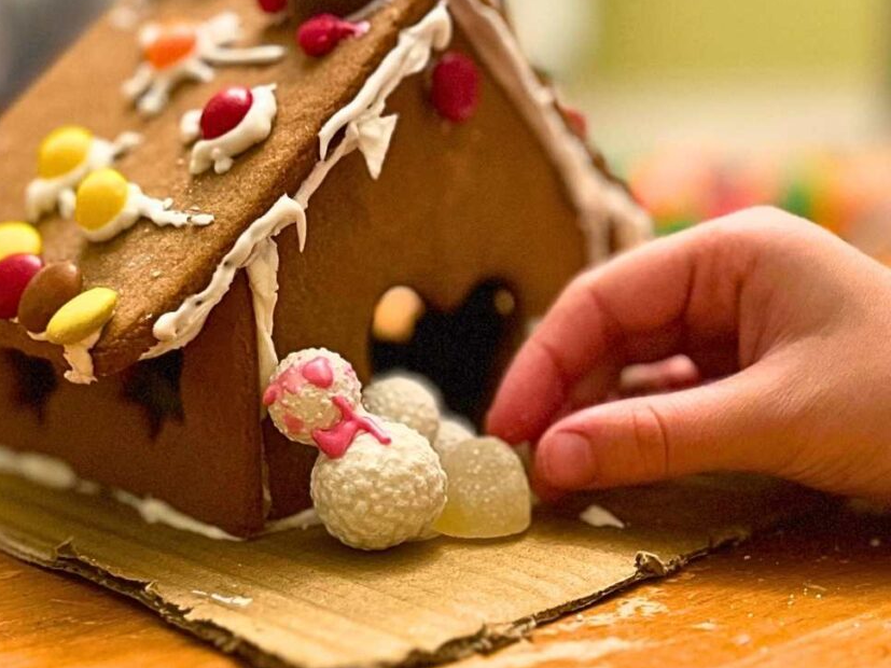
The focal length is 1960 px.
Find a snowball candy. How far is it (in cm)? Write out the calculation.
Location: (380, 490)
Edges: (317, 512), (441, 468)
Size in pixels = sqrt((441 - 317)^2 + (512 - 468)^2) = 132 px
Real size ≈ 2.5 cm
Distance = focal length * real size / size in pixels = 1960 * 2.5 / 132 = 37.1 cm
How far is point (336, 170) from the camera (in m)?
0.395
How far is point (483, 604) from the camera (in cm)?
35.3
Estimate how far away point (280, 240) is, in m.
0.385
